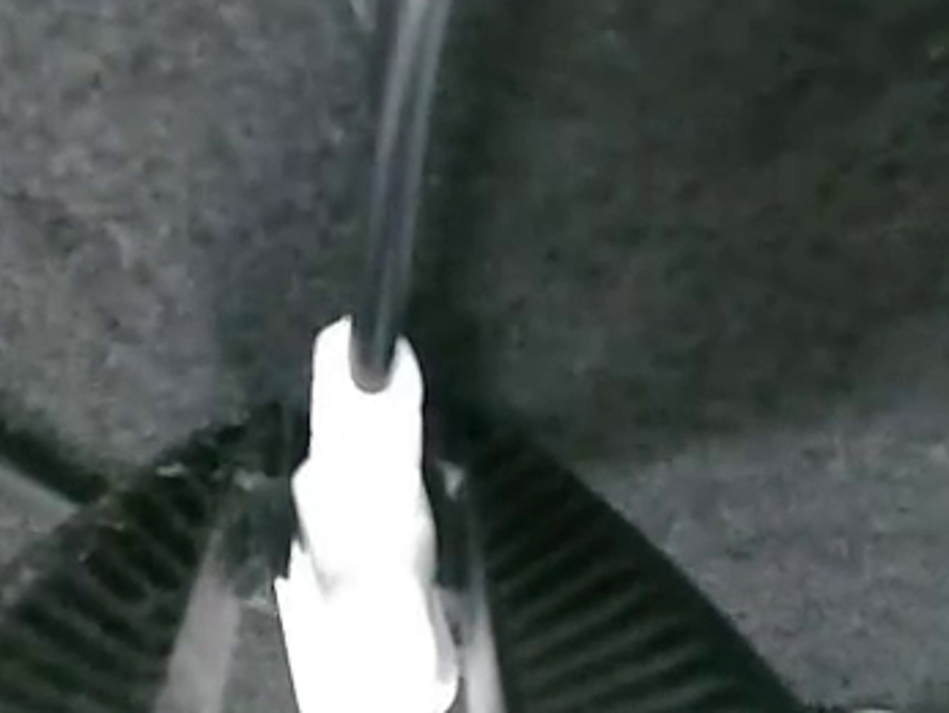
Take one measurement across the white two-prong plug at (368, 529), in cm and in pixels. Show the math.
True size ≈ 1.4 cm
Edge pixels: (292, 539), (434, 521)
Apparent size = √((434 − 292)² + (539 − 521)²) = 143 px
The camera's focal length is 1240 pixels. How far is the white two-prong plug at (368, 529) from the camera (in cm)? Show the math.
Distance from the camera = focal length × true size / apparent size = 1240 × 1.4 / 143 = 12.1 cm
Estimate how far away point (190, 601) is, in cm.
9.9
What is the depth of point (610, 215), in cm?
10.1
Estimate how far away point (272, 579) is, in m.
0.124
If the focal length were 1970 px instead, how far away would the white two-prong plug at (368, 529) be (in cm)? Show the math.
Distance from the camera = focal length × true size / apparent size = 1970 × 1.4 / 143 = 19.3 cm
